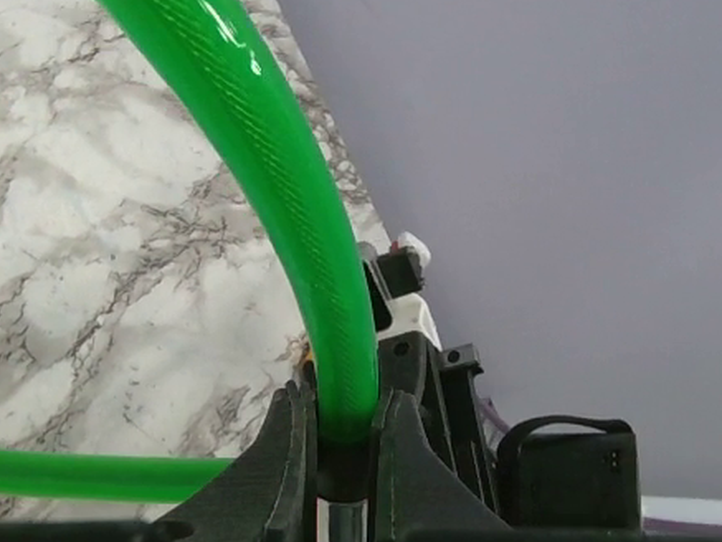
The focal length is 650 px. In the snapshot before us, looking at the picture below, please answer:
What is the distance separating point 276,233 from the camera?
104mm

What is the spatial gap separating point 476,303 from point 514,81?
250 millimetres

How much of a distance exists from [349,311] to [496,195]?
0.610m

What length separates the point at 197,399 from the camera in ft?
1.516

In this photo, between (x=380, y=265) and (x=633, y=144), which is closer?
(x=380, y=265)

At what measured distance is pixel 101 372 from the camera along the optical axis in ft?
1.342

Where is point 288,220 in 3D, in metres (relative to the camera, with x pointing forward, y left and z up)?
(0.102, 0.011, 0.008)

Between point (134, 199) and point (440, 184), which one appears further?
point (440, 184)

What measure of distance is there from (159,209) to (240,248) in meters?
0.079

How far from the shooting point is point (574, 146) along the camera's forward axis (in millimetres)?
648

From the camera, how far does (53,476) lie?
0.167 m

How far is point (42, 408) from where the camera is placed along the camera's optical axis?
0.372 metres

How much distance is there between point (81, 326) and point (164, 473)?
0.895 feet

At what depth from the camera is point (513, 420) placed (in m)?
0.805

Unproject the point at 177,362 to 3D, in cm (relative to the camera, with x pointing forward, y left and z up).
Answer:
(45.7, 12.9, -6.5)

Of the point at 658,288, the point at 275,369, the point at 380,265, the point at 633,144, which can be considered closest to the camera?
the point at 380,265

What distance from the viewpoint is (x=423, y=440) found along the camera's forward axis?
109mm

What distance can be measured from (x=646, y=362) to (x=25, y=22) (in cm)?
65.2

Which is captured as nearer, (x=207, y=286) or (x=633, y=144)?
(x=207, y=286)

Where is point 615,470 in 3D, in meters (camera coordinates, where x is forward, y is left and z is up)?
(0.260, -0.106, -0.083)

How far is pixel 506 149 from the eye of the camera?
67.7 cm

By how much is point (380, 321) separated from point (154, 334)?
19.7 cm

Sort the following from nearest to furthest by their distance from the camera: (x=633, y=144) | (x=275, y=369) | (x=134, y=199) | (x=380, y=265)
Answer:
(x=380, y=265), (x=134, y=199), (x=275, y=369), (x=633, y=144)
